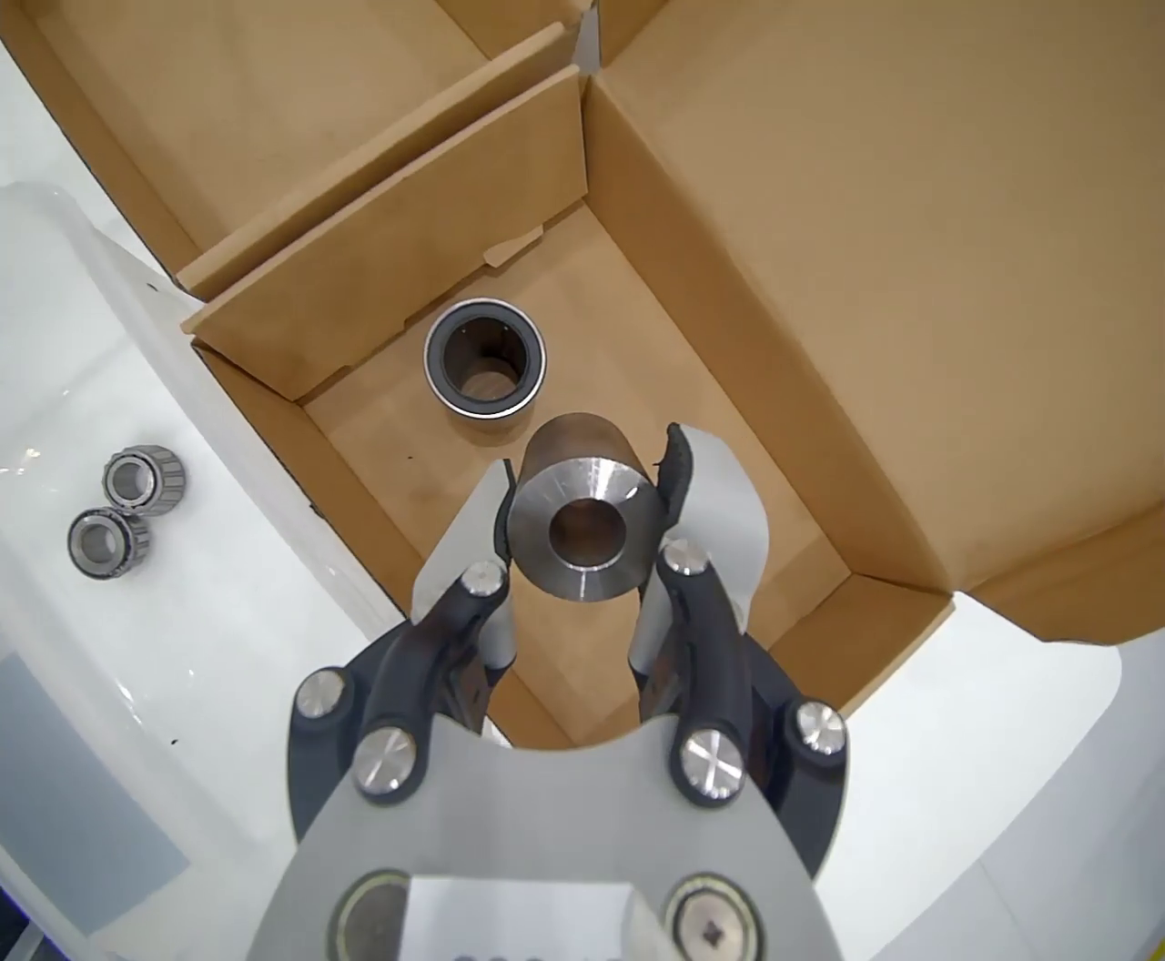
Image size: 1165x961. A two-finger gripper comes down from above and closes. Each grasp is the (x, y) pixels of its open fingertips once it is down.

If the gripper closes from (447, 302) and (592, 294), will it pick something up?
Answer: No

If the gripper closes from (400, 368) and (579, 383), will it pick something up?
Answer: Yes

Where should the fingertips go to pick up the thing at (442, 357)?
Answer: [[420, 401], [561, 346]]

